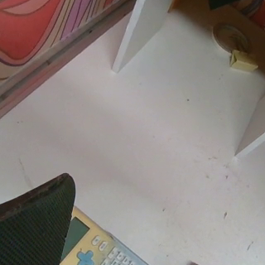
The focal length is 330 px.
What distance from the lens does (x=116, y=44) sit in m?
0.567

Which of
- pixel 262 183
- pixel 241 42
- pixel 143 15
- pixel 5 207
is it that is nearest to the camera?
pixel 5 207

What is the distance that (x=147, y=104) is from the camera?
52.2 cm

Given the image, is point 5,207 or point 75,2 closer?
point 5,207

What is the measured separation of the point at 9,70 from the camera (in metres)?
0.519

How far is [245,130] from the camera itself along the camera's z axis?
1.827ft

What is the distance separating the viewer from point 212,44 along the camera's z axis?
642 mm

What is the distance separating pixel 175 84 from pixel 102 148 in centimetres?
18.5

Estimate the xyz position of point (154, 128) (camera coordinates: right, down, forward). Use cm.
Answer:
(3.5, -0.6, 50.4)

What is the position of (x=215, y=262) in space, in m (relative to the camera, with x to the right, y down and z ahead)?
(0.112, 0.176, 0.424)

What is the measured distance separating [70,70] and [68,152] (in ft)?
0.457

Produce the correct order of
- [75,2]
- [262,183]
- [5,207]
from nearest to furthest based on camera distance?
[5,207]
[262,183]
[75,2]

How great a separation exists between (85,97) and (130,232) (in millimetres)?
207

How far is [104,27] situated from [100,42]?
119 mm

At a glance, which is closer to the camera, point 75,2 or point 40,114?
point 40,114

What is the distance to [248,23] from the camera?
71.9cm

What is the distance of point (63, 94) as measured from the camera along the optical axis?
0.488m

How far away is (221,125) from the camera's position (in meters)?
0.546

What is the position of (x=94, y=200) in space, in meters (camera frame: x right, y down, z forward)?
(-0.047, 0.086, 0.423)

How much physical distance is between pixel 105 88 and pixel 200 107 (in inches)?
6.39

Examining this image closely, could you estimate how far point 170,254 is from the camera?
413mm

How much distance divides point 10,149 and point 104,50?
22.5cm

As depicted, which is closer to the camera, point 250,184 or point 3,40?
point 3,40
